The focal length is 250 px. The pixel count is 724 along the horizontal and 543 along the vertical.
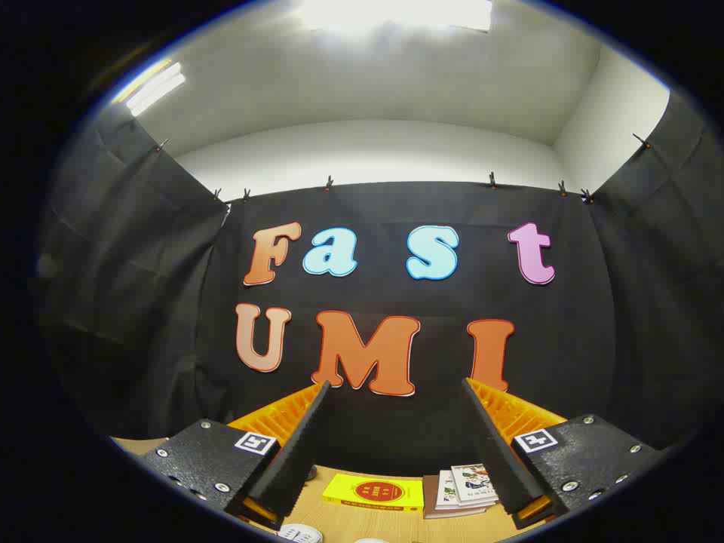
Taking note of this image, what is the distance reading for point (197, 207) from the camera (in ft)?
3.77

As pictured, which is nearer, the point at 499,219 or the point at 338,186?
the point at 499,219

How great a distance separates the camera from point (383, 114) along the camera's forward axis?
1.90 m

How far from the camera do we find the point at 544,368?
573 mm

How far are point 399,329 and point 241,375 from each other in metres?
0.72

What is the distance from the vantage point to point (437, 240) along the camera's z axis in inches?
34.12

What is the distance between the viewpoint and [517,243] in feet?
2.55

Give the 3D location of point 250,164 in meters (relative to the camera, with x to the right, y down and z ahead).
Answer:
(-1.089, -1.152, 1.962)

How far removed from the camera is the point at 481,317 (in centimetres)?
71.2

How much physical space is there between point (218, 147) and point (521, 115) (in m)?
3.41

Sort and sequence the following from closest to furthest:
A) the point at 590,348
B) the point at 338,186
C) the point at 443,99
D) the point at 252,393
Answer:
the point at 590,348 → the point at 252,393 → the point at 338,186 → the point at 443,99

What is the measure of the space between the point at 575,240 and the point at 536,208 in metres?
0.23

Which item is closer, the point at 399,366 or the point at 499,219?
the point at 399,366

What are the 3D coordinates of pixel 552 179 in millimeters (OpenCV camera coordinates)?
(1493, -890, 1432)

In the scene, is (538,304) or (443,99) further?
(443,99)

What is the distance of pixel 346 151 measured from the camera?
1.78 m

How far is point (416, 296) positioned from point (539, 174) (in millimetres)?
1711

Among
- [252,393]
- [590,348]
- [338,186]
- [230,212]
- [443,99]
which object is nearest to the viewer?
[590,348]

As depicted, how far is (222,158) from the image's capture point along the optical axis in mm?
2184

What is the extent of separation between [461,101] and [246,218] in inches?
81.37

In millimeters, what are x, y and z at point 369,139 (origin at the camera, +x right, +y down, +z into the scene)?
(25, -1275, 1822)

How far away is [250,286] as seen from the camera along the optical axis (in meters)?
1.04

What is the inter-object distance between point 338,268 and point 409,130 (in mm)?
1751
